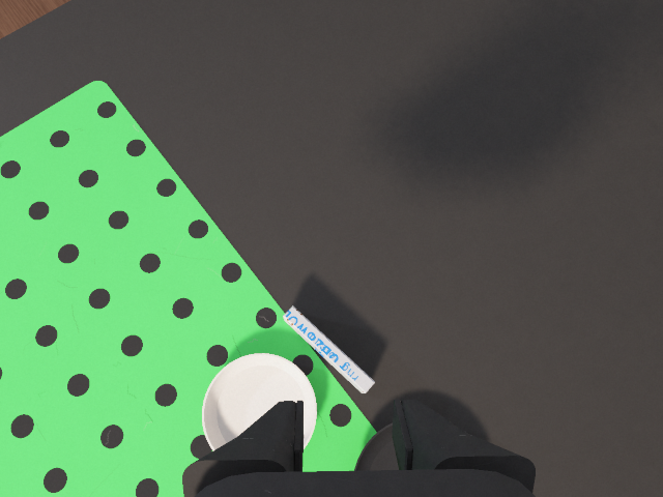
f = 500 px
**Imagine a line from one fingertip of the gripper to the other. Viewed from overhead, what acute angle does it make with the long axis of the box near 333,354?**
Approx. 43°.

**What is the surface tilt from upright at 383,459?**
Approx. 90°.

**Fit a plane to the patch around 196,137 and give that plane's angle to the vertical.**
Approx. 90°.

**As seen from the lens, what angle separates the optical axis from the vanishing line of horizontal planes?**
Approx. 74°.

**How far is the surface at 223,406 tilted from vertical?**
Approx. 89°.

